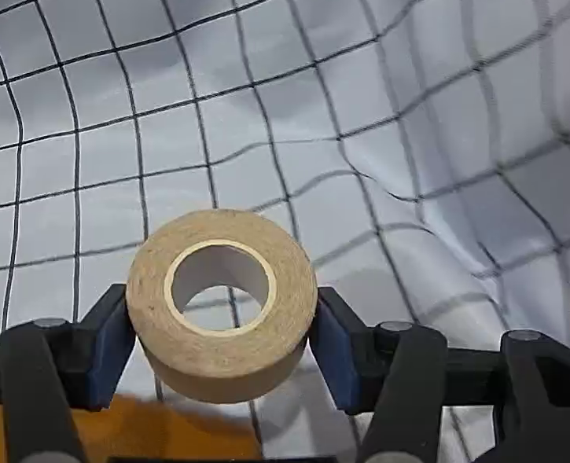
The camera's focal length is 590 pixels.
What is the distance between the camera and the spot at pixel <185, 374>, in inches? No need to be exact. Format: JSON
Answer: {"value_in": 5}
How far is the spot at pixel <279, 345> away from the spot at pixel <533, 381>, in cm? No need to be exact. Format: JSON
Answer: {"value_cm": 6}
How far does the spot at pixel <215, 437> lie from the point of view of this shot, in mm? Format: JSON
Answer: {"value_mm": 197}
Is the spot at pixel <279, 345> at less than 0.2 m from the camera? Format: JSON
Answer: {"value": true}
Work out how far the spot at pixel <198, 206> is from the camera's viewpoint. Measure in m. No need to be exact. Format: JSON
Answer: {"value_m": 0.27}
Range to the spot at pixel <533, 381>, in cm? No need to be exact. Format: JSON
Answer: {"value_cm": 8}
